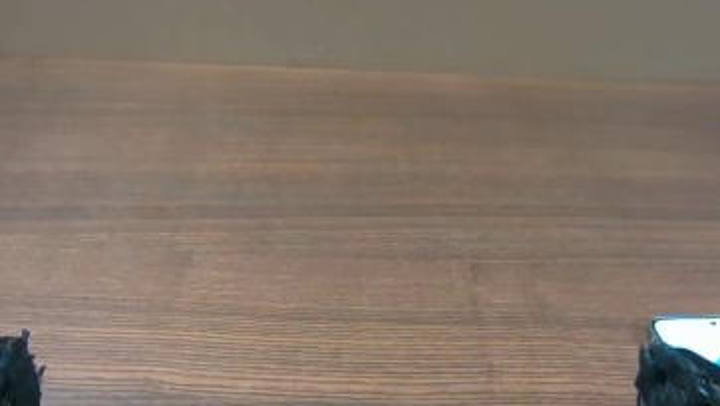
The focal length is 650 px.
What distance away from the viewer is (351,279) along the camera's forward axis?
37.4cm

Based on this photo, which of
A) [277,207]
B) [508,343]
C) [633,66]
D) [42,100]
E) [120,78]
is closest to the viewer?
[508,343]

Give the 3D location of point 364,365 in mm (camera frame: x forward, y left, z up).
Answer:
(324, -2, -79)

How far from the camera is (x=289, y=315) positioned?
1.146 feet

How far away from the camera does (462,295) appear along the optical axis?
1.208 feet

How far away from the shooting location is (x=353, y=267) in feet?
1.26

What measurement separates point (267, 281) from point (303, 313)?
0.03m

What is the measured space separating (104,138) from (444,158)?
0.861 feet

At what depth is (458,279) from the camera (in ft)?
1.24

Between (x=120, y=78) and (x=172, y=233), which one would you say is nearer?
(x=172, y=233)

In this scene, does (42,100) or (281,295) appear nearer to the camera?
(281,295)

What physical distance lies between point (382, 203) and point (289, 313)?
0.12m

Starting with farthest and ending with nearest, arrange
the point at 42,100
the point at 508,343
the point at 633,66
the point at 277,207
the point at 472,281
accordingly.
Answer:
1. the point at 633,66
2. the point at 42,100
3. the point at 277,207
4. the point at 472,281
5. the point at 508,343

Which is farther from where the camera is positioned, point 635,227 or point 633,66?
point 633,66

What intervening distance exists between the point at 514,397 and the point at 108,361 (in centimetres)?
19.5

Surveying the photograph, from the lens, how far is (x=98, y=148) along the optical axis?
47.9 cm

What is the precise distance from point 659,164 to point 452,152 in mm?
160

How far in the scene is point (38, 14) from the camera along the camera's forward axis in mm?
589

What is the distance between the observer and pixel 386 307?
1.173ft

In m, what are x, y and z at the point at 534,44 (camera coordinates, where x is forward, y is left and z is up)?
(0.615, -0.168, 0.153)

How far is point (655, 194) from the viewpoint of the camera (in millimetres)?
465

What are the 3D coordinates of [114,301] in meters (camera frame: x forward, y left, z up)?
(0.351, 0.133, -0.053)

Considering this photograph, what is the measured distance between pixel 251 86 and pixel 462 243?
0.888 ft
